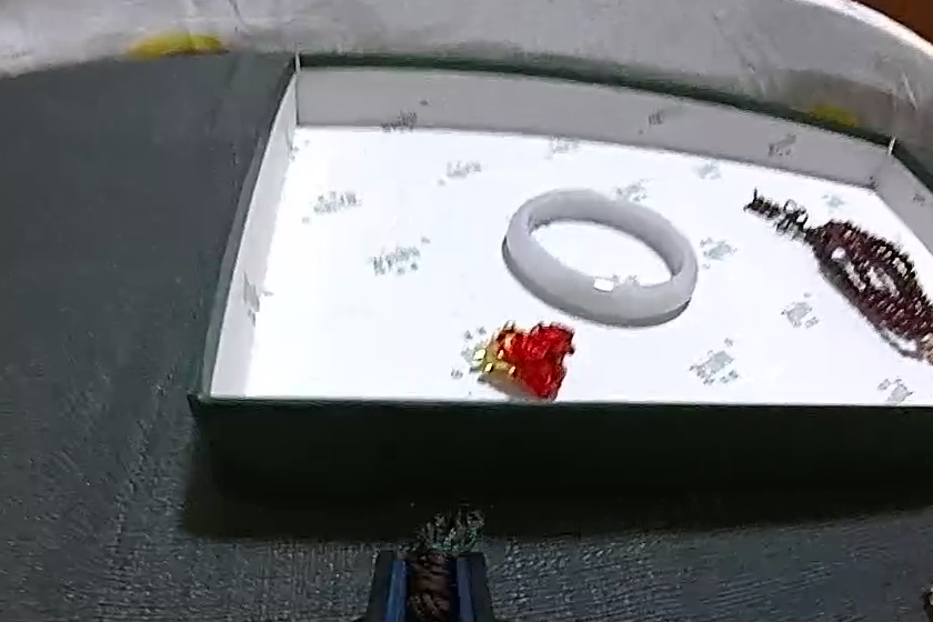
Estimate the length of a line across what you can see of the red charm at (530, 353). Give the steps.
True size ≈ 2.1 cm
Edges: (493, 337), (564, 368)
Size in pixels = sqrt((564 - 493)^2 + (368 - 337)^2) = 77 px
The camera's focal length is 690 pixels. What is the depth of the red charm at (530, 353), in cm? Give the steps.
Depth = focal length * true size / size in pixels = 690 * 2.1 / 77 = 18.8 cm
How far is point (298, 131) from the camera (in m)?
0.286
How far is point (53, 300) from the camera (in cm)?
19.9
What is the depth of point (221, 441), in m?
0.137
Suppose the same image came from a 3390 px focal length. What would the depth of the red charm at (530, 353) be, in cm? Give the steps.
Depth = focal length * true size / size in pixels = 3390 * 2.1 / 77 = 92.5 cm
